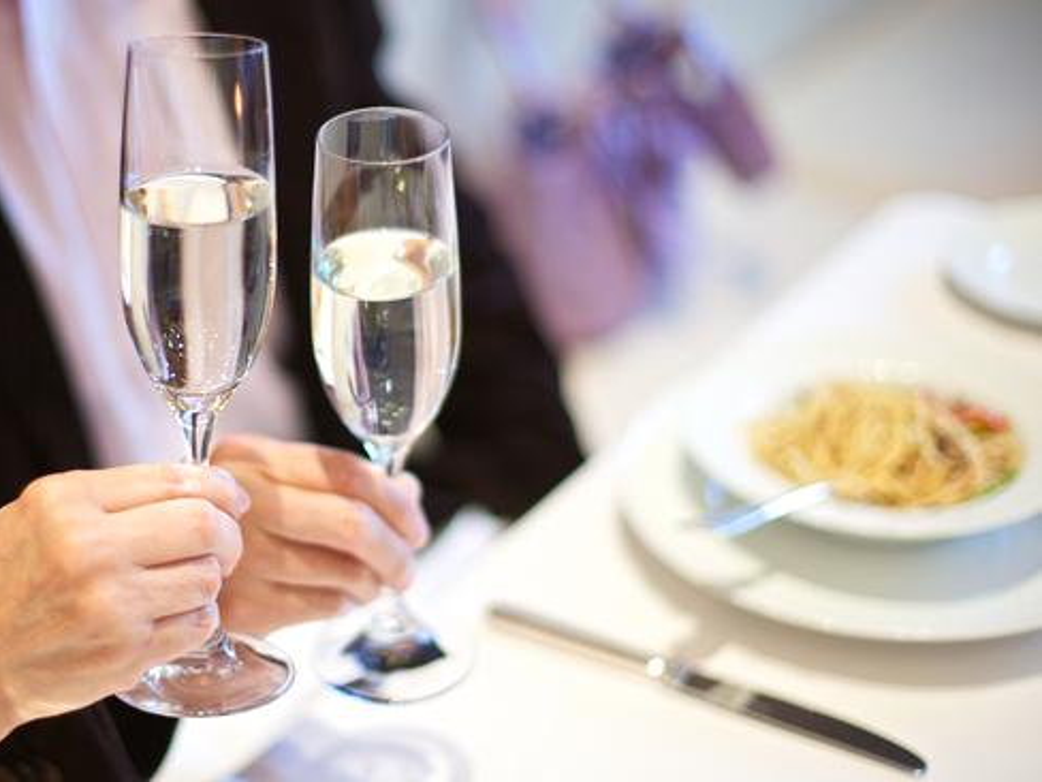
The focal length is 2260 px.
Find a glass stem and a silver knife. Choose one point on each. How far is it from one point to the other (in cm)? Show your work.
Glass stem: at (201, 456), depth: about 79.1 cm
Silver knife: at (720, 691), depth: about 80.4 cm
Gap in the image plane: about 20.2 cm
Depth gap = 80.4 - 79.1 = 1.3 cm
Straight-line distance = sqrt(gap in the image plane^2 + depth gap^2) = sqrt(20.2^2 + 1.3^2) = 20.2 cm
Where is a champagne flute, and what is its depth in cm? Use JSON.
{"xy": [197, 291], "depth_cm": 72.9}
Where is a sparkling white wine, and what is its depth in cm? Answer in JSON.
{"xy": [199, 278], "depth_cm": 72.7}
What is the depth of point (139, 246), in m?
0.728
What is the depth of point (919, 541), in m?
0.846
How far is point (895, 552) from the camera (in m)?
0.863
